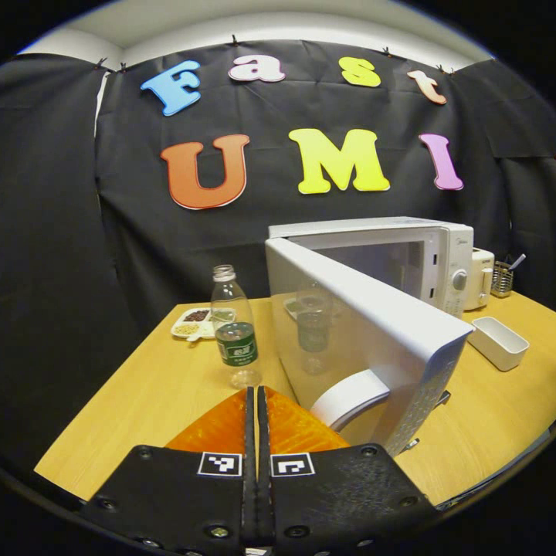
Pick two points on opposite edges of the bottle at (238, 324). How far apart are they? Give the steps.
Real span ≈ 5.6 cm
Opposite edges: (214, 331), (253, 321)
Span in pixels = √((253 - 214)² + (331 - 321)²) = 40 px
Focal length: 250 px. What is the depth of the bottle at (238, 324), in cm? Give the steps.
Distance from the camera = focal length × real span / span in pixels = 250 × 5.6 / 40 = 35.0 cm
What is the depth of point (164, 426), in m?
0.270
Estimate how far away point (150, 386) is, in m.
0.362
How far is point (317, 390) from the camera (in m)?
0.207
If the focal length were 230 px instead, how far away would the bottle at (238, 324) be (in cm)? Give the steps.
Distance from the camera = focal length × real span / span in pixels = 230 × 5.6 / 40 = 32.2 cm
